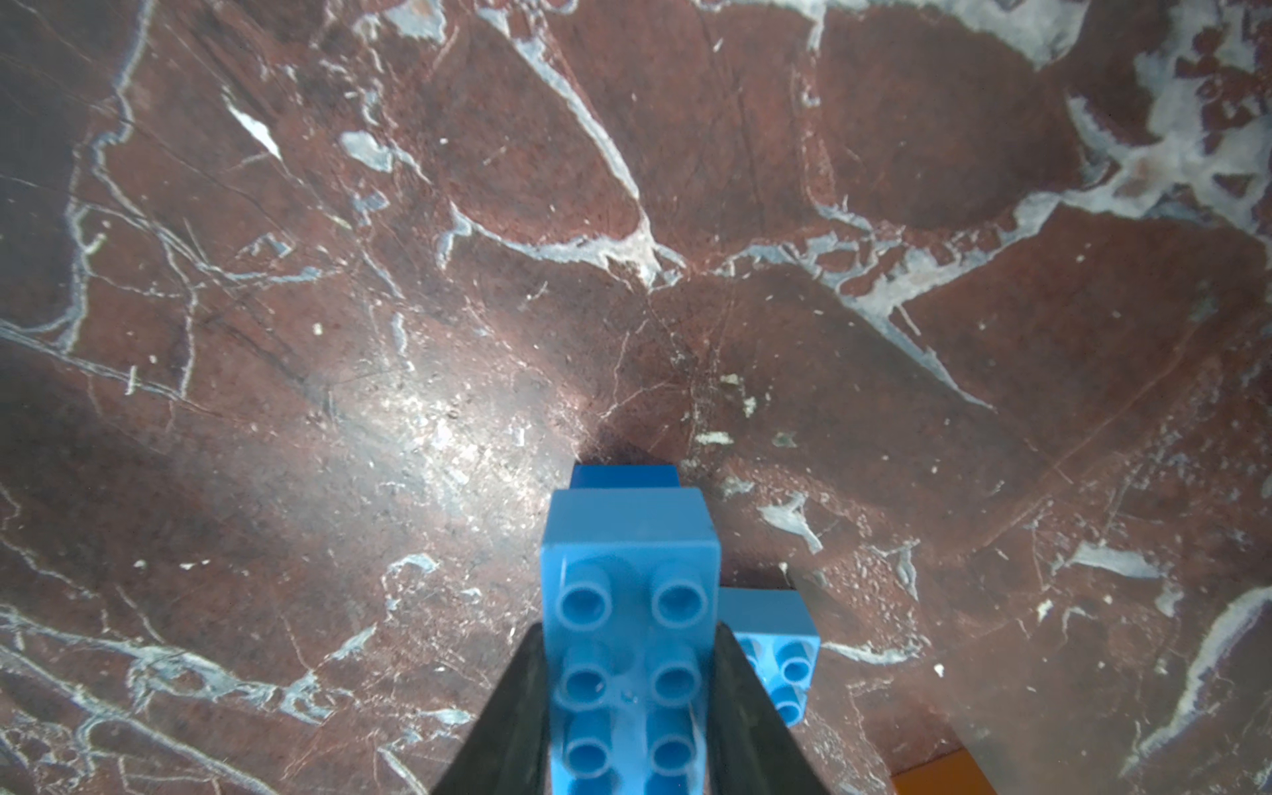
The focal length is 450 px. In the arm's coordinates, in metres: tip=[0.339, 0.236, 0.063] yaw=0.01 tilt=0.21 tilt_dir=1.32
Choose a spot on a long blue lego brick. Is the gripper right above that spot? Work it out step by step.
Long blue lego brick: at (629, 556)
Spot straight below the gripper: (628, 645)
Offset right in the image ≈ 0.000 m
Offset up in the image ≈ 0.028 m
Image right, in the arm's axes = (cos(yaw), sin(yaw)) = (cos(0.01), sin(0.01)) = (1.000, 0.010)
Image up, in the arm's axes = (-sin(yaw), cos(yaw)) = (-0.010, 1.000)
Move = offset right × image right + offset up × image up = 0.000 × (1.000, 0.010) + 0.028 × (-0.010, 1.000) = (0.000, 0.028) m
New position = tip + move = (0.339, 0.236) + (0.000, 0.028) = (0.339, 0.264) m
Length of the move = √(0.000² + 0.028²) = 0.028 m
Lined up (within 0.02 m)? 0.028 ≥ 0.02, so no
